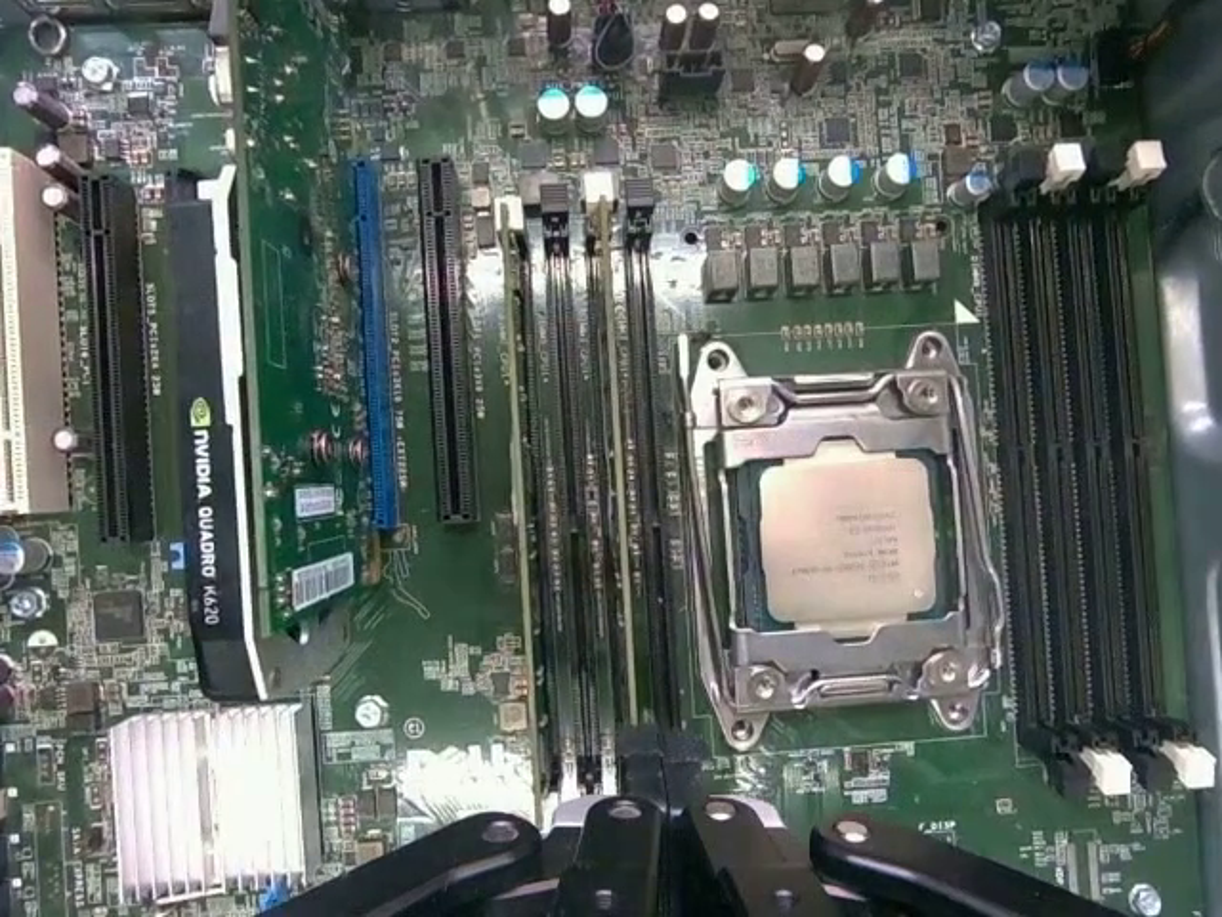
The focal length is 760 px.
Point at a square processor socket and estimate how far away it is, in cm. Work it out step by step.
Position in the image: (846, 514)
Endpoints: (845, 443), (851, 634)
Apparent size = sqrt((851 - 845)^2 + (634 - 443)^2) = 191 px
Real size: about 4.7 cm
Distance from the camera = focal length * real size / apparent size = 760 * 4.7 / 191 = 18.7 cm
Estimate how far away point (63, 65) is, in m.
0.190
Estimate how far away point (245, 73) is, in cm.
12.1
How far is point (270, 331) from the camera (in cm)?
12.6
